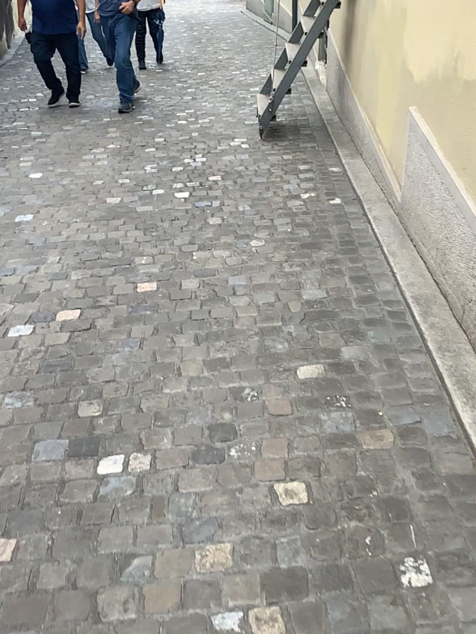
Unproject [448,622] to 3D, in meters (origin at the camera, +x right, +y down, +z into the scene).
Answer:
(0.46, 0.67, 1.72)

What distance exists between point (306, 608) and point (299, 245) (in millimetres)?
2194

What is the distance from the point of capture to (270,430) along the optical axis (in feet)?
7.89

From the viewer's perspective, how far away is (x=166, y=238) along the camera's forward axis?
3.89m

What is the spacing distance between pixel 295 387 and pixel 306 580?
0.84 metres

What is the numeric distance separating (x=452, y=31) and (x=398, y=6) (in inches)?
44.2

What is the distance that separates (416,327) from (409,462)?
2.60 ft

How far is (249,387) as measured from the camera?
262 cm

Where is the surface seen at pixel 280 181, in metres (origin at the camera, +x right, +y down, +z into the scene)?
(0.27, -0.85, 4.69)

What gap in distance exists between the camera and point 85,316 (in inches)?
125

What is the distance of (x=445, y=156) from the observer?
2.92 m

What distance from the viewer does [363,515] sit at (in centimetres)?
204

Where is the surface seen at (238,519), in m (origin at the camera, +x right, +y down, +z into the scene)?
(0.00, 0.53, 2.07)

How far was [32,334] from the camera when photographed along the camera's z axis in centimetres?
305

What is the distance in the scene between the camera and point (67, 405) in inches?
102

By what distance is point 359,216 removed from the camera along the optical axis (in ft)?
13.3

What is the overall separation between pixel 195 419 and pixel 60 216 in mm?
2192
